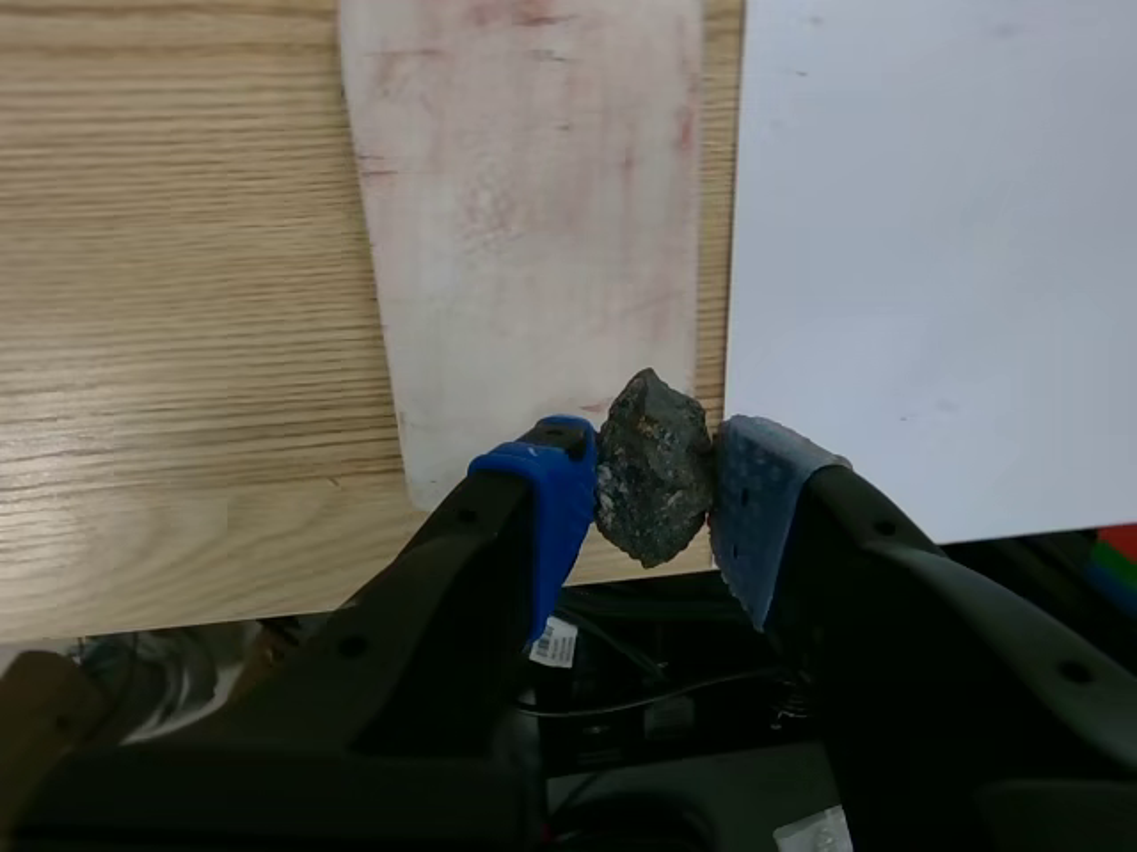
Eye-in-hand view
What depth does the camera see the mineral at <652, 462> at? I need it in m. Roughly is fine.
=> 0.13 metres
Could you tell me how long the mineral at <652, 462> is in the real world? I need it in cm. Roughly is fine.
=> 4 centimetres
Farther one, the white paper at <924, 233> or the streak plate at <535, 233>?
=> the white paper
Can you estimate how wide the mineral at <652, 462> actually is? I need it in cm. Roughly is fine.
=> 2 centimetres
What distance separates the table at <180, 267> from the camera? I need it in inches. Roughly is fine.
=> 5 inches
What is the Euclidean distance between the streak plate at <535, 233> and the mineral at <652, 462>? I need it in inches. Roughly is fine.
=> 2 inches
